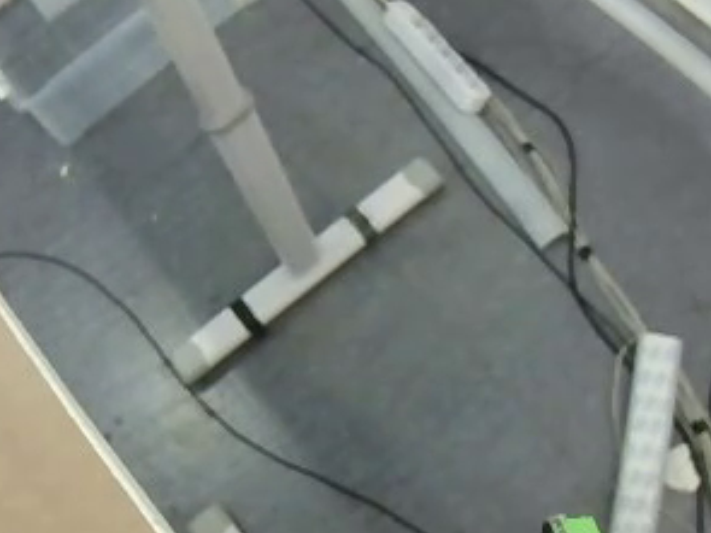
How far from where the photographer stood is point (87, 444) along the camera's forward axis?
1.140 ft

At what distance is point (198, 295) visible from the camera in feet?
4.605

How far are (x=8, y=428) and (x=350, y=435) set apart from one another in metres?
0.938

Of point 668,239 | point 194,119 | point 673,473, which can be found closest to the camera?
point 673,473

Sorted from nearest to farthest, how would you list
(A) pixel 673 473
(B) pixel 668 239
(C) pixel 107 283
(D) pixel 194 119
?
(A) pixel 673 473
(B) pixel 668 239
(C) pixel 107 283
(D) pixel 194 119

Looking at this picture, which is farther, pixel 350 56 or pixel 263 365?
pixel 350 56

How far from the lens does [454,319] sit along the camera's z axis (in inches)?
51.65

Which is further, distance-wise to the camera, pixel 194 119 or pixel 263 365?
pixel 194 119

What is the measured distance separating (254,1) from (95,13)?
1.139 ft

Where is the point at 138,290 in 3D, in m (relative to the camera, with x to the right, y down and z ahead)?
(-0.358, 0.037, 1.428)

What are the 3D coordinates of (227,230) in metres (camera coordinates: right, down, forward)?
(-0.210, -0.061, 1.442)

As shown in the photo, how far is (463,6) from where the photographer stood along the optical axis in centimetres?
154.3

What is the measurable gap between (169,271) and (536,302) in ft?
1.946

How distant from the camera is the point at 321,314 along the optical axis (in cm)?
135.2

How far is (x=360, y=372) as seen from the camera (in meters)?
1.303

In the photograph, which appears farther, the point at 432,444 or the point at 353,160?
the point at 353,160

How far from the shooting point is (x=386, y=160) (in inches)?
56.64

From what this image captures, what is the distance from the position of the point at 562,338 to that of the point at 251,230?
52.7 cm

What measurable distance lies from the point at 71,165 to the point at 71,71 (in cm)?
19.0

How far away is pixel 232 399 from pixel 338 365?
171mm

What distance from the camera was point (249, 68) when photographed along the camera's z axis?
5.153 feet

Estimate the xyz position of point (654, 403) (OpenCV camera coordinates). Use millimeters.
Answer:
(417, 184, 1165)

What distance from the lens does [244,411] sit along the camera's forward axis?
51.50 inches
